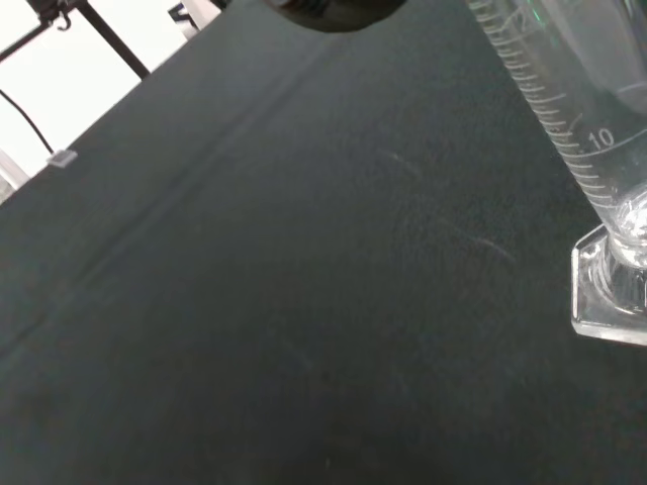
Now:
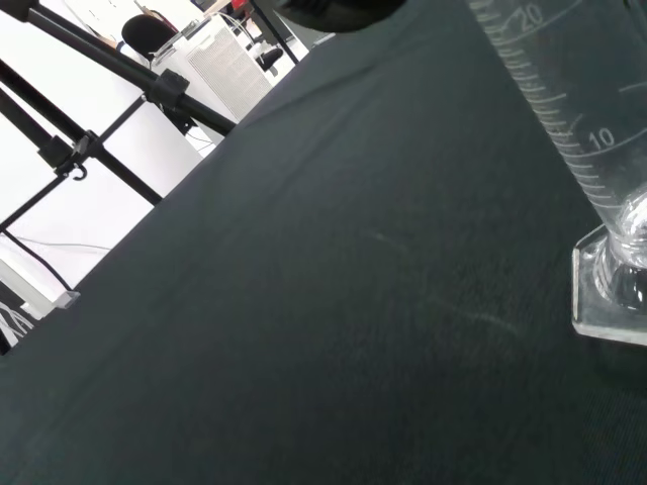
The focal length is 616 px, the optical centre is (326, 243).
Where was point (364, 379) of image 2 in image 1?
[382, 278]
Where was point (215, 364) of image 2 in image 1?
[240, 246]
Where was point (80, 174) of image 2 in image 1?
[64, 24]
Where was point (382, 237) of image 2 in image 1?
[397, 158]
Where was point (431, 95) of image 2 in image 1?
[447, 21]
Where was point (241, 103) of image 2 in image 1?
out of view
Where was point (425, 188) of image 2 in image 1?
[438, 118]
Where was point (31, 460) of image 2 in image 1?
[58, 305]
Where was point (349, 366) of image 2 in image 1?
[368, 265]
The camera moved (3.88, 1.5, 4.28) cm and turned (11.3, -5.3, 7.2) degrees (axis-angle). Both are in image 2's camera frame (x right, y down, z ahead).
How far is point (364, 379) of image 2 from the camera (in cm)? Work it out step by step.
Same point in image 1: (382, 278)
Lens distortion: small
With the camera's turn undone = (382, 278) rotated by (-11.3, 5.3, -7.2) degrees = (455, 393)
Disparity in x = 455 - 364 = 91 px
Pixels from centre = 455 - 326 = 129 px
Depth = (focal length * move right - pixels from centre * move ahead) / disparity = (616 * 3.88 - 129 * 4.28) / 91 = (2390.08 - 552.12) / 91 = 1837.96 / 91 = 20.2 cm
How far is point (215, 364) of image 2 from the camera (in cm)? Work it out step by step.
Same point in image 1: (240, 246)
Lens distortion: small
With the camera's turn undone = (240, 246) rotated by (-11.3, 5.3, -7.2) degrees = (305, 376)
Disparity in x = 305 - 215 = 90 px
Pixels from centre = 305 - 326 = -21 px
Depth = (focal length * move right - pixels from centre * move ahead) / disparity = (616 * 3.88 - (-21) * 4.28) / 90 = (2390.08 - (-89.88)) / 90 = 2479.96 / 90 = 27.6 cm
